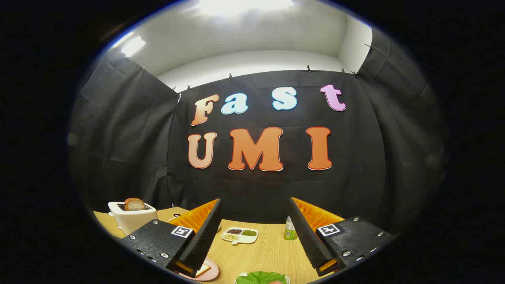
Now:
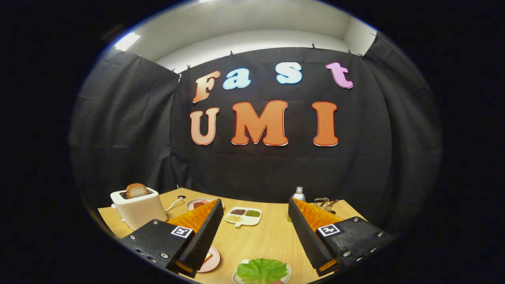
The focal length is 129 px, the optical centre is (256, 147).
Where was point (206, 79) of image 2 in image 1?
[205, 102]
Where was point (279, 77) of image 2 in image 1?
[275, 103]
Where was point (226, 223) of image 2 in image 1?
[223, 240]
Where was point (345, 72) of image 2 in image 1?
[338, 94]
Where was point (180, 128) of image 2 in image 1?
[177, 149]
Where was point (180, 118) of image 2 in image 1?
[177, 140]
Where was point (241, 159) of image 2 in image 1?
[237, 183]
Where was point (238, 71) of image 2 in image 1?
[236, 96]
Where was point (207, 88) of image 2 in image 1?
[206, 112]
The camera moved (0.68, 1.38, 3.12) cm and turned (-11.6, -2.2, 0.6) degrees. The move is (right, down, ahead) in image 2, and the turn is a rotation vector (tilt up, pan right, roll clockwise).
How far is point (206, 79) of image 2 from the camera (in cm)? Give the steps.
Match in image 1: (205, 102)
Lens distortion: too large to triangulate
Depth by eye ≈ 98.7 cm
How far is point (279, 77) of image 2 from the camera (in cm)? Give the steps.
Match in image 1: (275, 103)
Lens distortion: too large to triangulate
Depth by eye ≈ 78.7 cm
